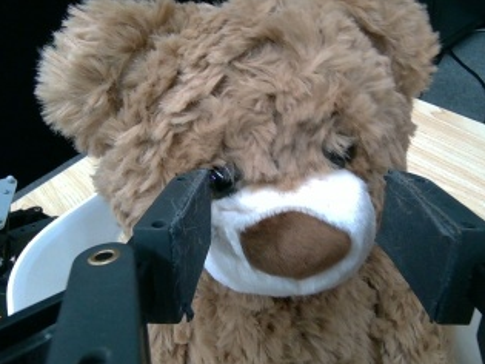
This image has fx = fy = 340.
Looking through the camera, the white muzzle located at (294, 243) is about 97 millimetres away.
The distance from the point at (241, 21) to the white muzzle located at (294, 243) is 71 millimetres.
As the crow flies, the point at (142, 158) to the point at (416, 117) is 371 millimetres.
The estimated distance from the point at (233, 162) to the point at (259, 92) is 22 millimetres.
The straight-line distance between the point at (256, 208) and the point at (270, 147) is 19 millimetres.
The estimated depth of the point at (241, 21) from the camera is 107 millimetres.
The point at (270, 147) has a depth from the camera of 100 millimetres.
